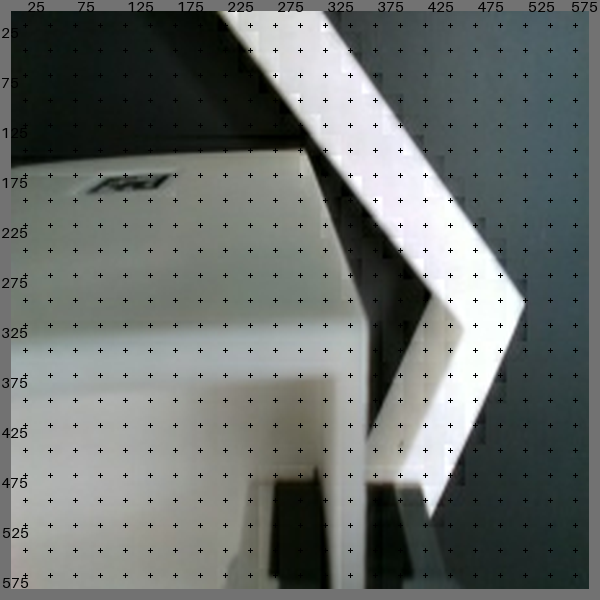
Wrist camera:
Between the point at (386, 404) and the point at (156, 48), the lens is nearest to the point at (156, 48).
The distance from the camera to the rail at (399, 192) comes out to 15.4 cm.
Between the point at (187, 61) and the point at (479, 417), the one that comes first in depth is the point at (187, 61).
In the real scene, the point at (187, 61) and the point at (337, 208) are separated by 7.1 cm, point to point.
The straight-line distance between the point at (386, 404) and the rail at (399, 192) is 6.8 cm.
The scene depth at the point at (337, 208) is 18.1 cm.
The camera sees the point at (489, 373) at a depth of 17.1 cm.
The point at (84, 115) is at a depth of 16.1 cm.
